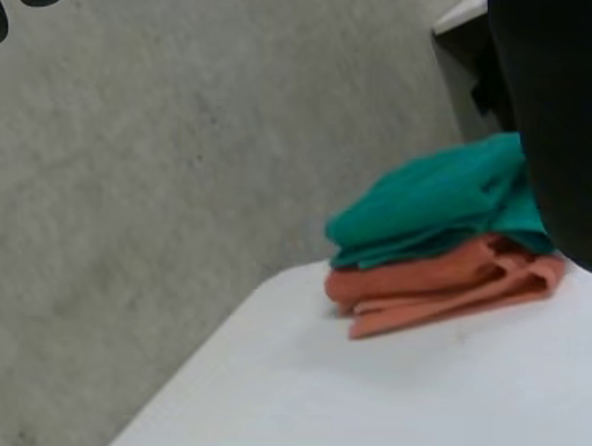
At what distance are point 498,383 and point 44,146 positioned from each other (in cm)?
54.7

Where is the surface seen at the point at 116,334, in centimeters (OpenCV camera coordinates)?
(-21.6, 13.3, 76.0)

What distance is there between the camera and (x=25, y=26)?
746mm

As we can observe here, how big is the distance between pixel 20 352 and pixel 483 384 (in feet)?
1.510

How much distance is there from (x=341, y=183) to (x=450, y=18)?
2.462 feet

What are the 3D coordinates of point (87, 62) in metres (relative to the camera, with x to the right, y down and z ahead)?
(-0.275, -0.211, 0.810)

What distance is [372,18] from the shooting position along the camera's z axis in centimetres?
146.6

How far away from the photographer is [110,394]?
2.417 ft

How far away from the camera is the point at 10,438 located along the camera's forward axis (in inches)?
24.99

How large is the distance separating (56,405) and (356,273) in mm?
353

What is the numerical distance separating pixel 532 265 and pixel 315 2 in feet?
2.897

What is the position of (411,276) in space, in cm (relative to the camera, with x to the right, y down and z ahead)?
(10.7, 5.0, 62.3)

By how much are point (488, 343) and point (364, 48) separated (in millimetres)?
981

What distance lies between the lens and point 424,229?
0.611m

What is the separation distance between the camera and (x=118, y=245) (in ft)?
2.584

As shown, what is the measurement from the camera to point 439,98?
1.646 m

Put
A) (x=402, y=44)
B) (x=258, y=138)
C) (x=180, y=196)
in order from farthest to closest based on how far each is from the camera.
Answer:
(x=402, y=44) > (x=258, y=138) > (x=180, y=196)

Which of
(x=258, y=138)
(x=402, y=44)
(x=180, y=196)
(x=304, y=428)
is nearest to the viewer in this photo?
(x=304, y=428)

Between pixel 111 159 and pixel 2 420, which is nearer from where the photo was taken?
pixel 2 420

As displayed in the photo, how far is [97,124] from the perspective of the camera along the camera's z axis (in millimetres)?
801

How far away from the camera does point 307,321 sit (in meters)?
0.764

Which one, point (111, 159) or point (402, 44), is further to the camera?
point (402, 44)

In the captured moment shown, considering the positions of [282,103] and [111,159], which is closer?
[111,159]
